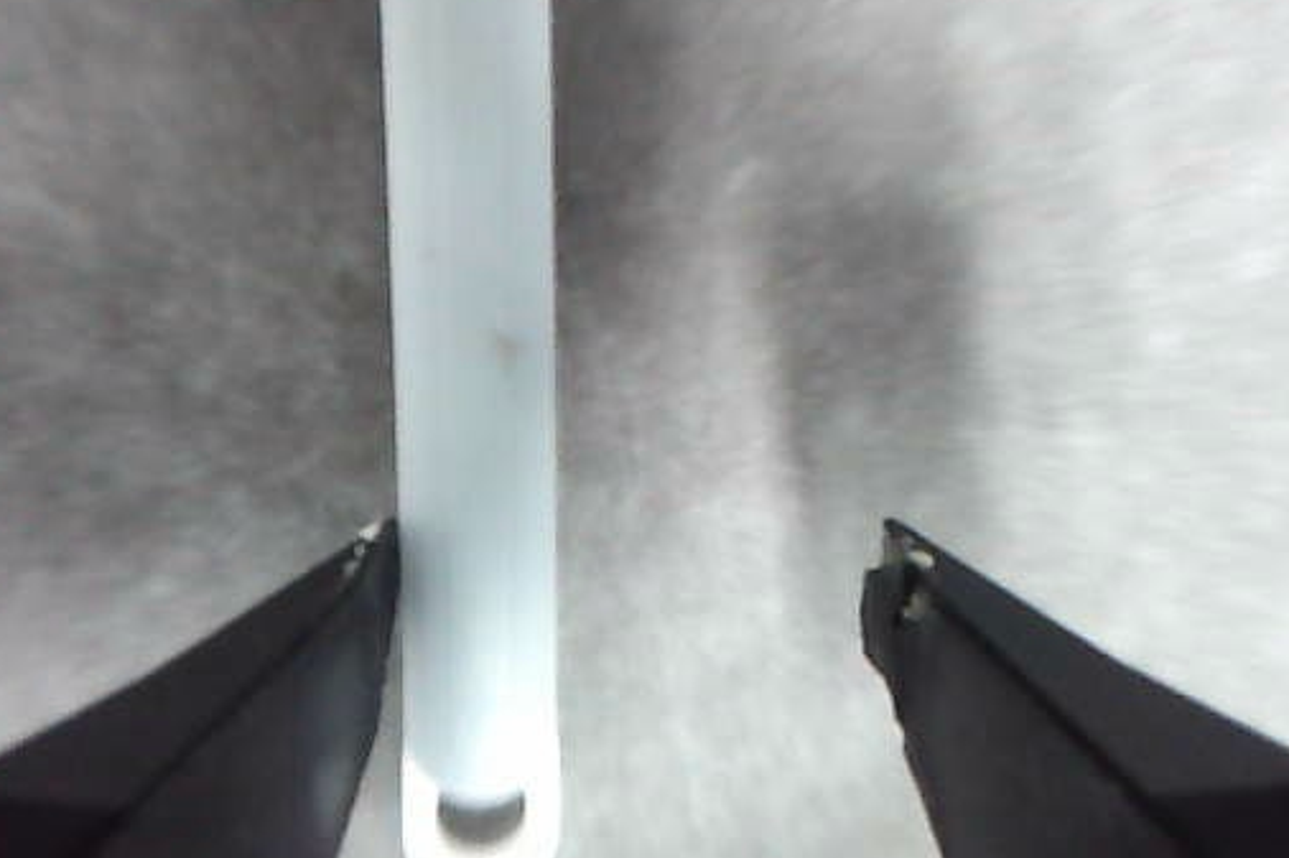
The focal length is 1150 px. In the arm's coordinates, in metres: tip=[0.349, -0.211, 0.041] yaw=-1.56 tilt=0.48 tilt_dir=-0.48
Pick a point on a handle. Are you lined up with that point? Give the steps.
Handle: pixel (470, 304)
Spot straight below the gripper: (593, 569)
Error right in the image ≈ -0.019 m
Error up in the image ≈ 0.032 m
Image right, in the arm's axes = (cos(yaw), sin(yaw)) = (cos(-1.56), sin(-1.56)) = (0.011, -1.000)
Image up, in the arm's axes = (-sin(yaw), cos(yaw)) = (1.000, 0.011)
Move = error right × image right + error up × image up = -0.019 × (0.011, -1.000) + 0.032 × (1.000, 0.011) = (0.032, 0.019) m
Goal = tip + move = (0.349, -0.211) + (0.032, 0.019) = (0.381, -0.192) m
Distance to move = √(0.032² + 0.019²) = 0.037 m
Lined up (within 0.02 m)? 0.037 ≥ 0.02, so no
